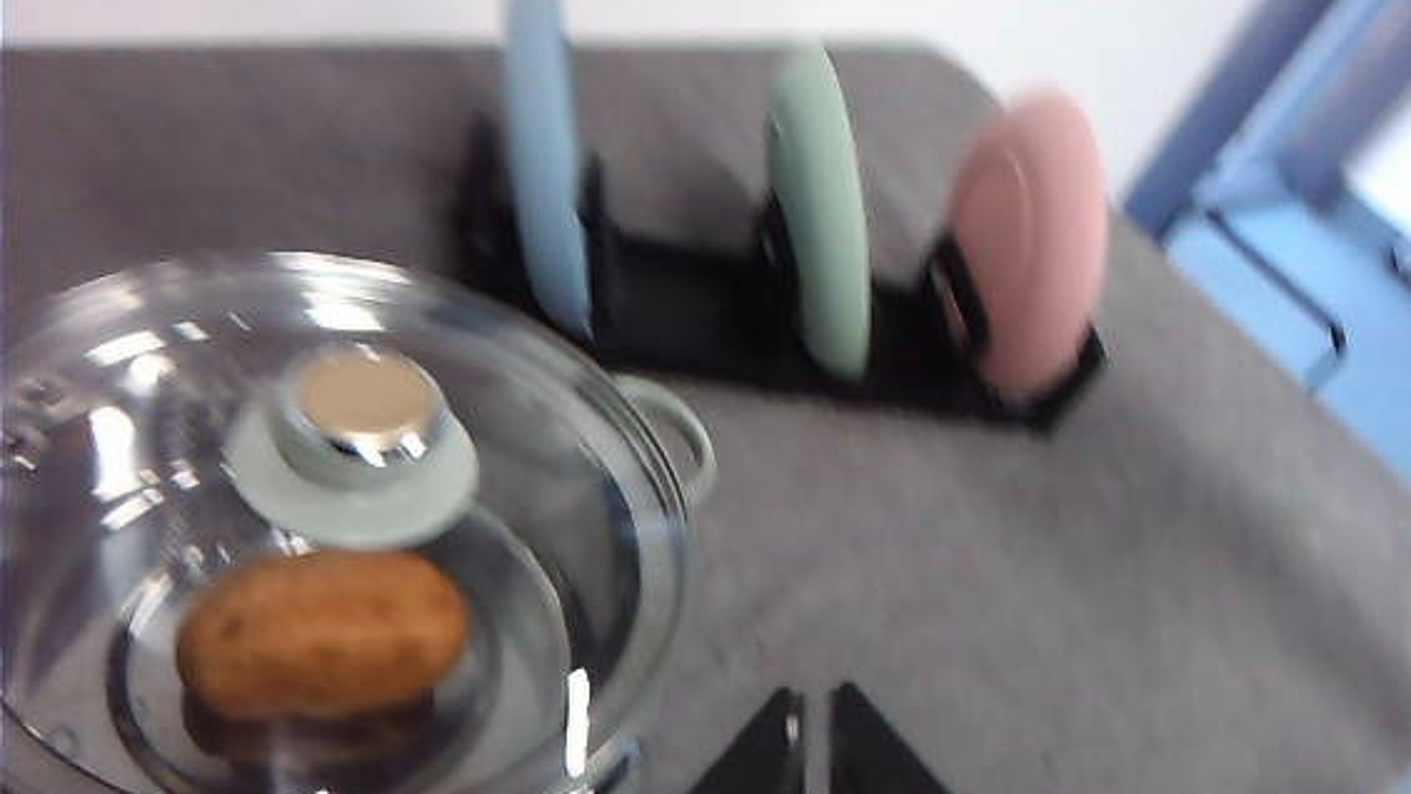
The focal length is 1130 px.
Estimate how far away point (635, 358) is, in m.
0.67
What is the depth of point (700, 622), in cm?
58.0
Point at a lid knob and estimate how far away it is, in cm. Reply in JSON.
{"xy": [365, 413], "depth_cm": 33.5}
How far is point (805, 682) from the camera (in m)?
0.58
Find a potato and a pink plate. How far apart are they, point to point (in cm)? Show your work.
Potato: pixel (320, 635), depth: about 38.9 cm
Pink plate: pixel (1030, 238), depth: about 67.8 cm
Gap across the image: about 34.8 cm
Depth gap = 67.8 - 38.9 = 28.9 cm
Straight-line distance = sqrt(gap across the image^2 + depth gap^2) = sqrt(34.8^2 + 28.9^2) = 45.2 cm
